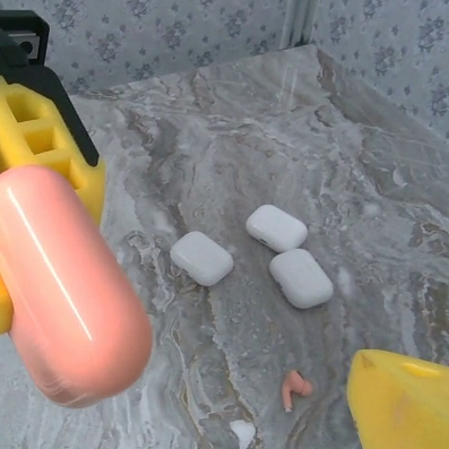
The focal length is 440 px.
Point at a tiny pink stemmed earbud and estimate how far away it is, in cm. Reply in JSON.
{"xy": [294, 387], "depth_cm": 35.1}
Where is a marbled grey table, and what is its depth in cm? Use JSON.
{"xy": [387, 197], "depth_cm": 50.8}
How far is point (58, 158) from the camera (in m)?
0.129
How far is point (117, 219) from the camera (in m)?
0.495
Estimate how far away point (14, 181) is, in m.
0.102
